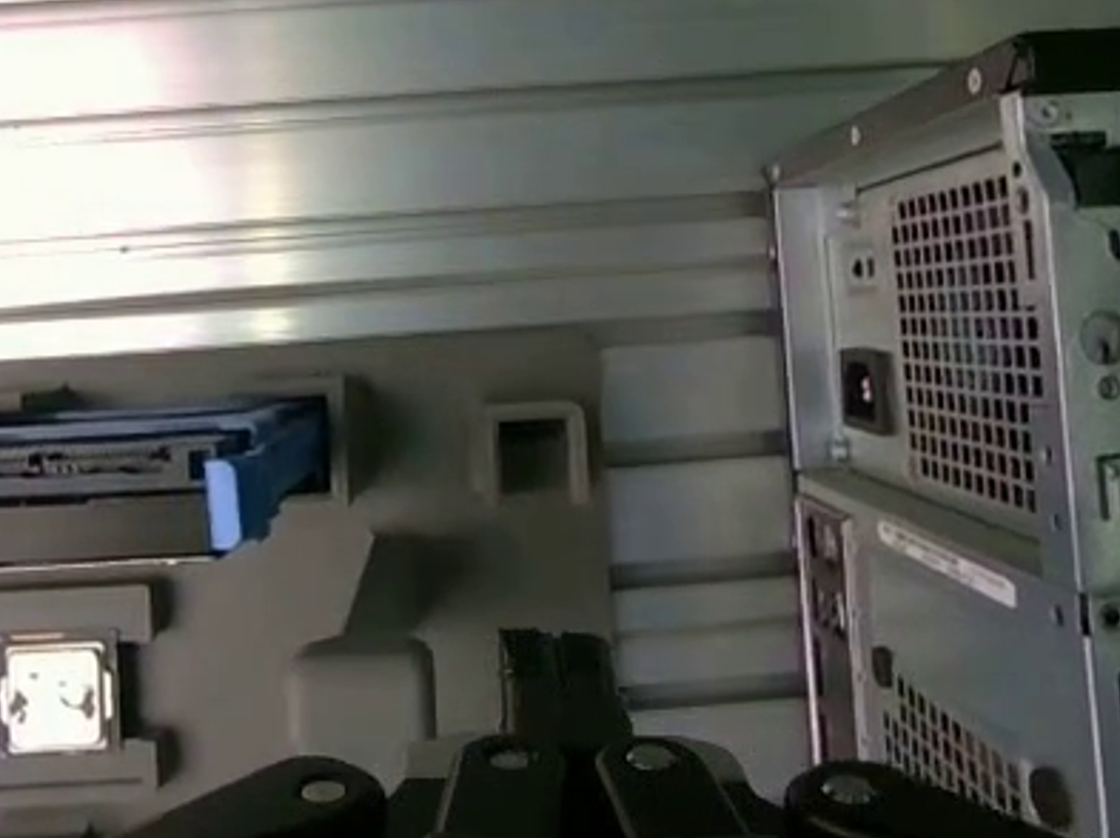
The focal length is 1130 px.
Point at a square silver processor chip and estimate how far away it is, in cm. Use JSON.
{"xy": [55, 682], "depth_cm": 34.3}
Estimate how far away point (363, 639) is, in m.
0.234
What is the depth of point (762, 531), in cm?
37.1
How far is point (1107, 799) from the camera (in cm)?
19.7
